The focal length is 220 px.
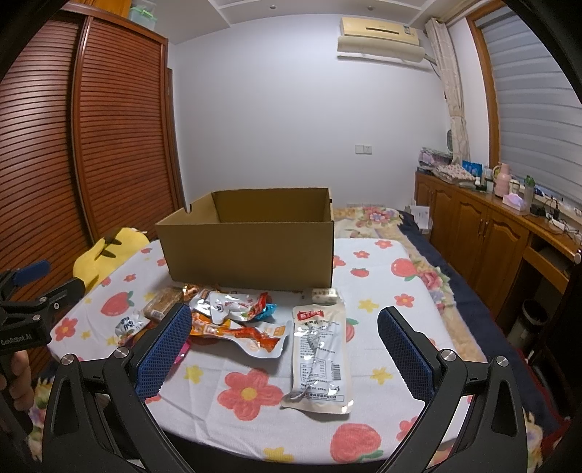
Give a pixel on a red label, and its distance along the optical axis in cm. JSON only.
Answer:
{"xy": [310, 314], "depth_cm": 30.3}

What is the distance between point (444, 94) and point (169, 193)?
2748mm

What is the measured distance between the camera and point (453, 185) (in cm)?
131.6

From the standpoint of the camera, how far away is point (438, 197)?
1.565m

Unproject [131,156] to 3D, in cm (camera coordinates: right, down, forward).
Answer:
(-78.6, -43.3, 89.4)

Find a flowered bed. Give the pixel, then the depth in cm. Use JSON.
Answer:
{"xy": [382, 218], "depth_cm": 135.6}

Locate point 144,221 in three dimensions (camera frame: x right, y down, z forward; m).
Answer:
(-0.756, -0.108, 1.030)

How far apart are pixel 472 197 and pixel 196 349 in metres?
1.666

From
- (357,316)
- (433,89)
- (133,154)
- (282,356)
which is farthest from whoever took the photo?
(433,89)

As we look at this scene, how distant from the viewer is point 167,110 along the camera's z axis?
3.664 feet

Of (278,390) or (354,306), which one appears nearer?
(278,390)

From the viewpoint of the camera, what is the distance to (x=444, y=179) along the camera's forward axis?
57.17 inches

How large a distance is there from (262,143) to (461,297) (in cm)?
204.3

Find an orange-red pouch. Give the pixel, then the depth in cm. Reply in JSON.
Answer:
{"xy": [247, 333], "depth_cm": 26.1}

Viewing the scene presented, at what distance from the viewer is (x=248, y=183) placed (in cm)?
224.3

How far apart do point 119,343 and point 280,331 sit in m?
0.235

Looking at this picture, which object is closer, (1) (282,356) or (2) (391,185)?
(1) (282,356)

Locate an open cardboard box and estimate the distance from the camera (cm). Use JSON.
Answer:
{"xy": [251, 250], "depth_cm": 33.7}

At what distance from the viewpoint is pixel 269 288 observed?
1.204ft

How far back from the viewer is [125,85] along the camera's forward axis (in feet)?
2.334

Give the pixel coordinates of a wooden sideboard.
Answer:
(490, 233)

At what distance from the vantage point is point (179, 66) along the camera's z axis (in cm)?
170.1
